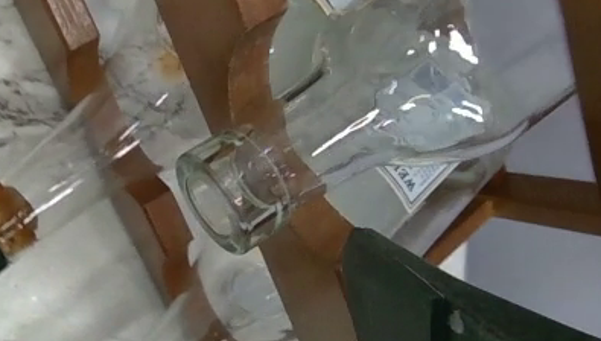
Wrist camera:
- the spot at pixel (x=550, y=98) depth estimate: 20.1 cm
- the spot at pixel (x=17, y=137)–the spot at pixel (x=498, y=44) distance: 19.1 cm
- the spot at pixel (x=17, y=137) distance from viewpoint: 26.7 cm
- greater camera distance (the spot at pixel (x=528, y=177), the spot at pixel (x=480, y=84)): the spot at pixel (x=528, y=177)
